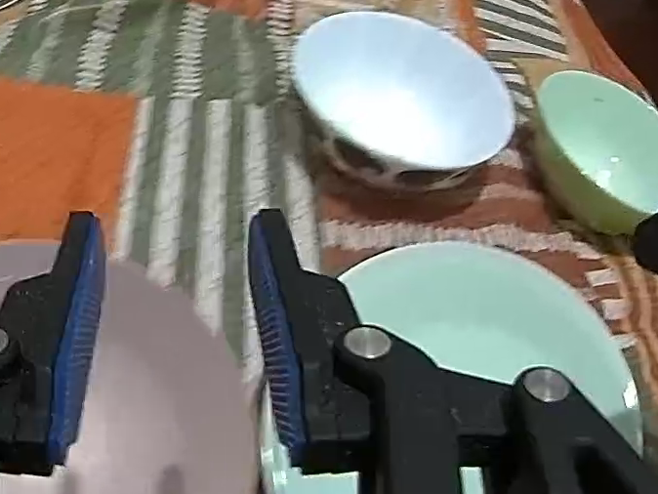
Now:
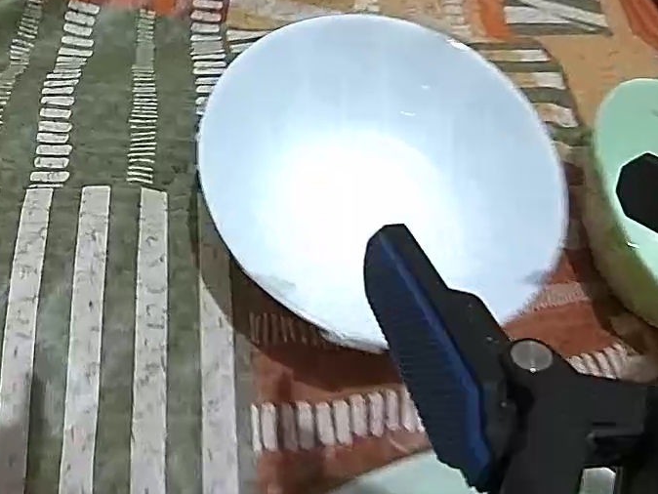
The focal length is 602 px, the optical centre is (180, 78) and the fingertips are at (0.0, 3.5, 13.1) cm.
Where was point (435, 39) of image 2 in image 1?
[437, 34]
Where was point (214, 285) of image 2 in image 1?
[295, 158]
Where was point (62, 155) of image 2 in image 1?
[195, 83]
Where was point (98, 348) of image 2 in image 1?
[223, 186]
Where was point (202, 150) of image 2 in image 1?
[286, 85]
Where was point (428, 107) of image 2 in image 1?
[426, 72]
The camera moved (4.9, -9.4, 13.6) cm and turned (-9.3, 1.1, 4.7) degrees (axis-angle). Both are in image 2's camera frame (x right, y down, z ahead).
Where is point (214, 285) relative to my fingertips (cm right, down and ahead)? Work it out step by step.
In image 1: (295, 158)
Lens distortion: small
Without the rotation = (295, 158) rotated by (9.3, -1.1, -4.7) degrees = (284, 51)
Disparity in y = 51 - 285 = -234 px
Pixels from centre = 51 - 78 = -27 px
Depth = (focal length * move down - pixels from centre * move ahead) / disparity = (602 * (-9.4) - (-27) * 13.6) / (-234) = (-5658.8 - (-367.2)) / (-234) = -5291.6 / (-234) = 22.6 cm
Right of the camera ≈ 1.3 cm
Down from the camera ≈ 8.1 cm
Offset = (right, down, depth) - fingertips = (1.3, 8.1, 22.6) - (0.0, 3.5, 13.1) = (1.3, 4.6, 9.5) cm
Between the fingers? no
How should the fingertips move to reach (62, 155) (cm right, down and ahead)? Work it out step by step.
In image 1: (195, 83)
Lens distortion: small
Without the rotation = (195, 83) rotated by (9.3, -1.1, -4.7) degrees = (180, -16)
Disparity in y = -16 - 155 = -171 px
Pixels from centre = -16 - 78 = -94 px
Depth = (focal length * move down - pixels from centre * move ahead) / disparity = (602 * (-9.4) - (-94) * 13.6) / (-171) = (-5658.8 - (-1278.4)) / (-171) = -4380.4 / (-171) = 25.6 cm
Right of the camera = (x - centre x) * depth / focal length = (62 - 180) * 25.6 / 602 = -5.0 cm
Down from the camera = (y - centre y) * depth / focal length = (155 - 78) * 25.6 / 602 = 3.3 cm
Offset = (right, down, depth) - fingertips = (-5.0, 3.3, 25.6) - (0.0, 3.5, 13.1) = (-5.0, -0.2, 12.5) cm
Between the fingers? no
